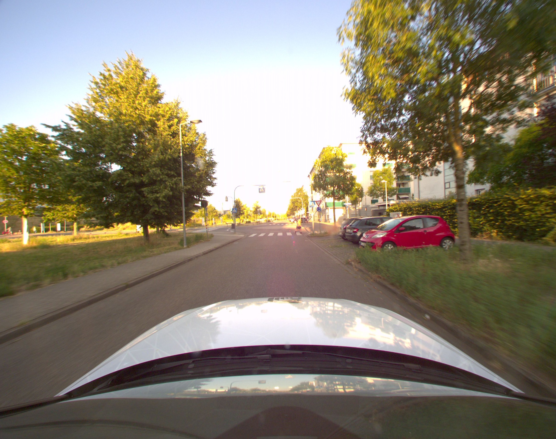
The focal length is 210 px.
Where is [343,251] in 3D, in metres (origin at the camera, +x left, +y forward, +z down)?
(-2.78, 9.35, 1.49)

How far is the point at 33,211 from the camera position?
14.6 metres

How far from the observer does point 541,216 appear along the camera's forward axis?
309 inches

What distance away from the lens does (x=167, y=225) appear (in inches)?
611

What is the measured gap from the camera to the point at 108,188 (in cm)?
1081

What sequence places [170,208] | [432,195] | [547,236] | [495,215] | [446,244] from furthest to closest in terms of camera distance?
[432,195], [170,208], [495,215], [547,236], [446,244]

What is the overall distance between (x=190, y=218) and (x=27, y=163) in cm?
1226

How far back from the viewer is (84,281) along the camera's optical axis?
5.47 m

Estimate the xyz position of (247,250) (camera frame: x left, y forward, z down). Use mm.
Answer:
(1774, 10751, 1665)

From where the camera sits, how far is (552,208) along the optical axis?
7.54m

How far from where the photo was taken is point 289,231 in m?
27.2

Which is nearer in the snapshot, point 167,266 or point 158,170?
point 167,266

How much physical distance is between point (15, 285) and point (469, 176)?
2170cm

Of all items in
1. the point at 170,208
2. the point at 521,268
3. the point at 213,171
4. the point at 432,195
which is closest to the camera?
the point at 521,268

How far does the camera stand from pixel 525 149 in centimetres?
1082

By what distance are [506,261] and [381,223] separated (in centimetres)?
445

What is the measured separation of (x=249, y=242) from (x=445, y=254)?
11.8 m

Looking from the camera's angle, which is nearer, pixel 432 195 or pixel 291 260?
pixel 291 260

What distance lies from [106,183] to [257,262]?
31.4ft

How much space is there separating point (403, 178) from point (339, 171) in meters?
10.4

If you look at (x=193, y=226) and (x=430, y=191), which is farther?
(x=193, y=226)

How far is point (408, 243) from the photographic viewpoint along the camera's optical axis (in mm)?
7944

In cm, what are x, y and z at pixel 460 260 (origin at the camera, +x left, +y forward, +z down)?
(-443, 517, 103)
